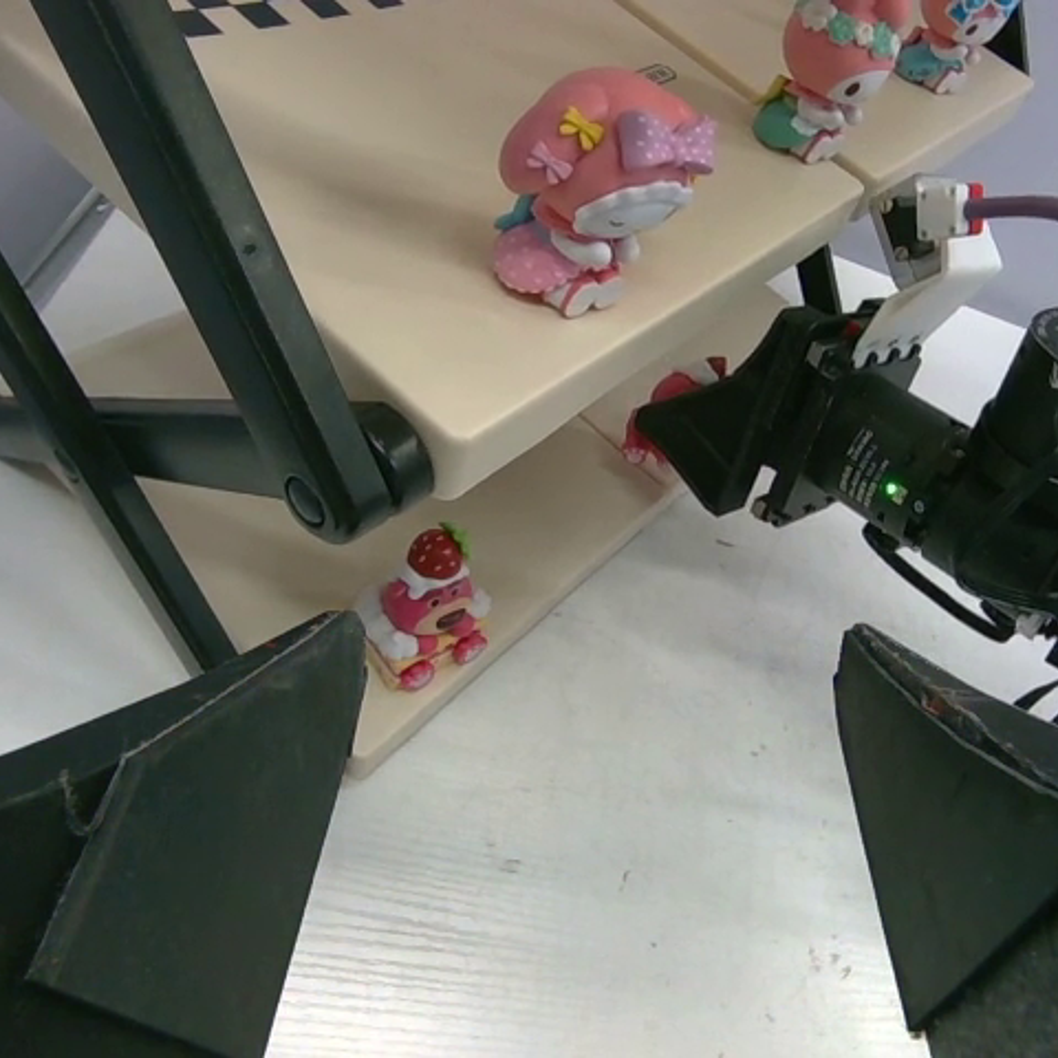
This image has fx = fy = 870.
After swapping the strawberry-topped toy at (422, 616) with the pink toy at (602, 159), is the strawberry-topped toy at (422, 616) on the right or left side of the pink toy at (602, 159), as seen by the camera?
right
In a photo editor, should I drag the pink toy at (602, 159) left or right to bring it horizontally closer to the strawberry-topped toy at (422, 616)?
left
